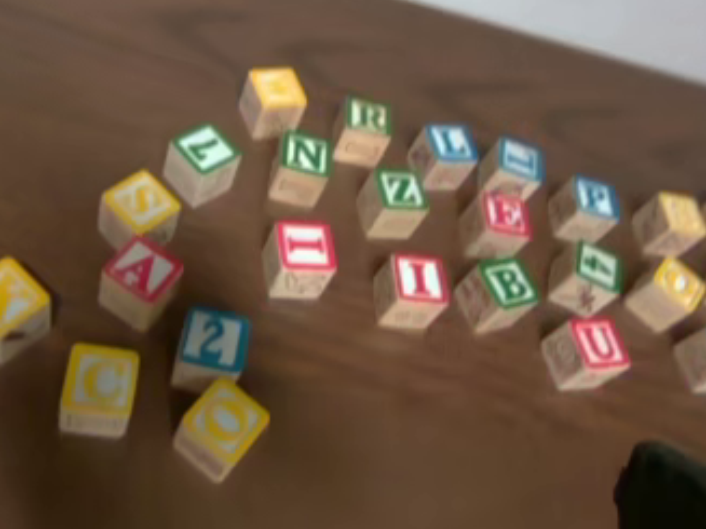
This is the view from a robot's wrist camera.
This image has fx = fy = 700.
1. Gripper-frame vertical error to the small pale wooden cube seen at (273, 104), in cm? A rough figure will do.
4 centimeters down
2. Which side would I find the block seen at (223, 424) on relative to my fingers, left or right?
Left
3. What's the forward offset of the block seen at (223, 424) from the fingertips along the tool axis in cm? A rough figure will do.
Around 17 centimeters
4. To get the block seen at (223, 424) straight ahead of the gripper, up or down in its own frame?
Down
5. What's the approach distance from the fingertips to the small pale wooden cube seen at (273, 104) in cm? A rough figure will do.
Around 34 centimeters
